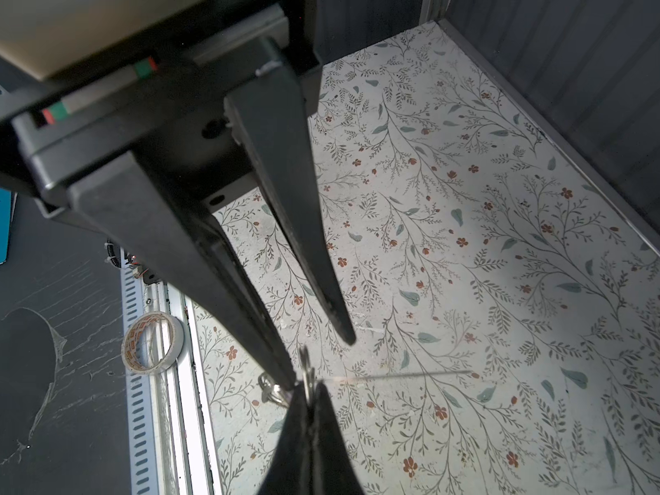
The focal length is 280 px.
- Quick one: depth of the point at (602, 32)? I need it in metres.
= 0.441
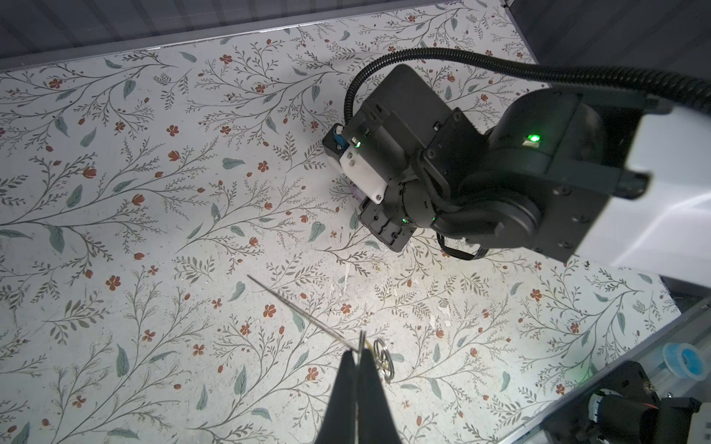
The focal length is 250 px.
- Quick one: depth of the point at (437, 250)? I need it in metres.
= 0.399
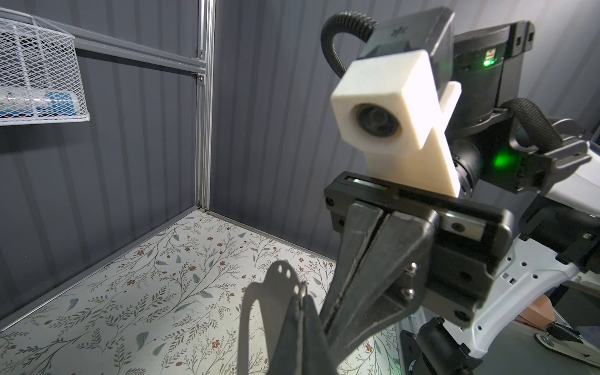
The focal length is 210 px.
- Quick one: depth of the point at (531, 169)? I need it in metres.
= 0.166
